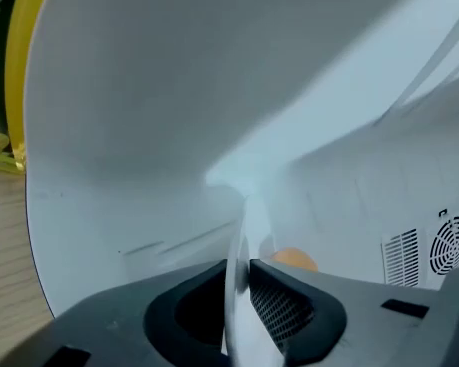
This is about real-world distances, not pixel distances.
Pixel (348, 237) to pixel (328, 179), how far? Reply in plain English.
The distance separating pixel (348, 237) and pixel (328, 179) is roughly 7.0 cm.
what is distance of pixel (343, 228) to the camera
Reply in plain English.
The depth at pixel (343, 228) is 13.8 cm.
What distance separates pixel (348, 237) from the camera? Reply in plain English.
The distance from the camera to pixel (348, 237) is 13.4 cm.
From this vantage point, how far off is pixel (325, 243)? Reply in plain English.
From the look of it, pixel (325, 243) is 14.8 cm from the camera.
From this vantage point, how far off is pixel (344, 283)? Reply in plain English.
The camera is separated from pixel (344, 283) by 5.4 cm.
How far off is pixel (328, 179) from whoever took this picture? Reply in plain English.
Pixel (328, 179) lies at roughly 14.6 cm from the camera.
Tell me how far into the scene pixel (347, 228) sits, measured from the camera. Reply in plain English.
The distance between the lens and pixel (347, 228) is 13.5 cm.
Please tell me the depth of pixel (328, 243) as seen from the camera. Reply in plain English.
Seen from the camera, pixel (328, 243) lies at a depth of 14.6 cm.
